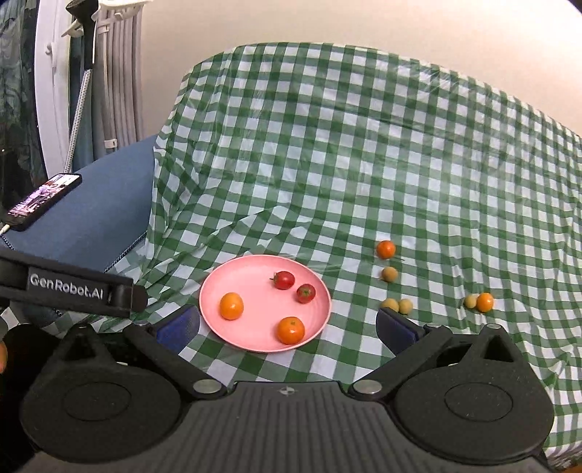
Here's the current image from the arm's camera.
Question: Along the viewing direction, how far away is the spot at pixel (439,106)? Measure in inches. No need to be exact. Return JSON.
Answer: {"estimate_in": 22}

Question: closer one? the spot at pixel (509,318) / the spot at pixel (264,137)
Return JSON.
Answer: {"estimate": "spot at pixel (509,318)"}

Question: Estimate the distance between the camera and the spot at pixel (80,237). Measure in inches. No need to be exact. Return JSON.
Answer: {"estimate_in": 12}

Question: Need depth of the spot at pixel (74,233) from the camera. Measure in inches. No need to be exact. Return JSON.
Answer: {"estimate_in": 12}

